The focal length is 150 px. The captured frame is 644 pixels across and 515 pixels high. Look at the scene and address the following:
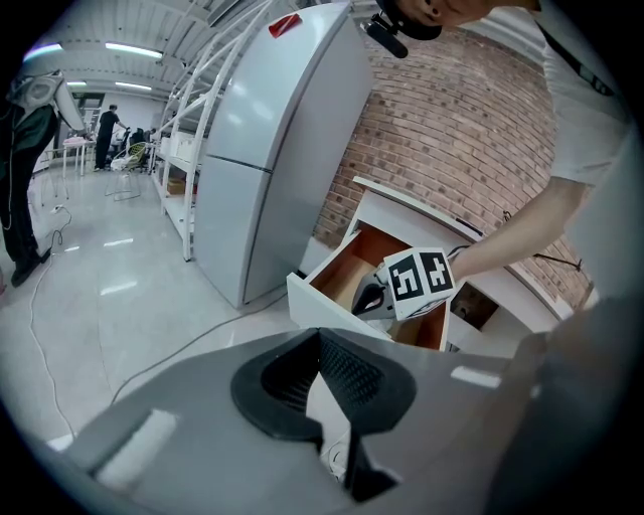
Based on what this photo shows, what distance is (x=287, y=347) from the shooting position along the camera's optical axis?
0.077 m

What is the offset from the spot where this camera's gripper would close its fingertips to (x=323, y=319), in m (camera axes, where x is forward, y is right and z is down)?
(0.122, -0.003, 0.049)

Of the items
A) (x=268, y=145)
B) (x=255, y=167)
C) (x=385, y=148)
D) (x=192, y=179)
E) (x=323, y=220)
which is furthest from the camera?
(x=323, y=220)

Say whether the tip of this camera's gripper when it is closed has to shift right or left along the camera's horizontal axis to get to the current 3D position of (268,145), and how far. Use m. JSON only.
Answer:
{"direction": "left", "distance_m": 0.173}

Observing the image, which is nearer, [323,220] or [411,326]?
[411,326]

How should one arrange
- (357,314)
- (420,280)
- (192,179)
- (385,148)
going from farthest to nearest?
(385,148) → (192,179) → (357,314) → (420,280)

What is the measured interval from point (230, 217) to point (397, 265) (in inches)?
24.04

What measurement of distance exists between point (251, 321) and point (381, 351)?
0.797 m

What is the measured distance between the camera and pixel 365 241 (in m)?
0.452

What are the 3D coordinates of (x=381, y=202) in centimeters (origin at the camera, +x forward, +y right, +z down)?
(35.2, 15.4, -13.2)

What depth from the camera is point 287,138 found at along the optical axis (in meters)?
0.438

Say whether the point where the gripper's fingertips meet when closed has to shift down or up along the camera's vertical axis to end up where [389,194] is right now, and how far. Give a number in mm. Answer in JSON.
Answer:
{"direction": "up", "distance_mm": 181}

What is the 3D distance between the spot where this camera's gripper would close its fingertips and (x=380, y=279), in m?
0.155

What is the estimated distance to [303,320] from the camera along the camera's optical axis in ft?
0.968

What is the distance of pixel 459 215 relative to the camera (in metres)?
0.646

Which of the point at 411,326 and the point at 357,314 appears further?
the point at 411,326

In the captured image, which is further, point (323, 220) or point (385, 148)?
point (323, 220)

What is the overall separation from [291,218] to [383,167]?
2.045 feet

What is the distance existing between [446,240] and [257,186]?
565 millimetres

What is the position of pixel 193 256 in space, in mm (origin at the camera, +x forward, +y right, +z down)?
(852, -854, 11)

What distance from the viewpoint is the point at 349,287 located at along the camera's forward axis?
0.411 metres

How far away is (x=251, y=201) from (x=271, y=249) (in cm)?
28.4

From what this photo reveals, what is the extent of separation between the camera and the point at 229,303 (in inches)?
28.72

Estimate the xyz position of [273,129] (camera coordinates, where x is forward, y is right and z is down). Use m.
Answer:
(0.385, -0.148, -0.398)

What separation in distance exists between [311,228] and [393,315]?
845 millimetres

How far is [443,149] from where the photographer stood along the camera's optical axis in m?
0.602

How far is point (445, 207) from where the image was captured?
26.61 inches
